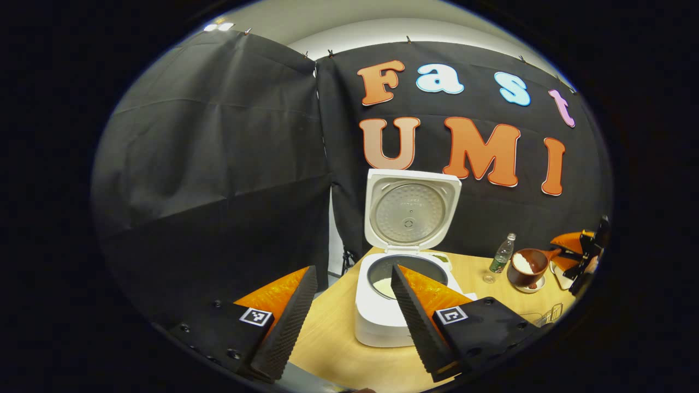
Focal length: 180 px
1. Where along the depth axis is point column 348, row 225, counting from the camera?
1.141 m.
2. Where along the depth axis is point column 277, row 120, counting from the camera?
0.678 m.
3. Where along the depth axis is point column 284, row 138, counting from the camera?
0.725 m.
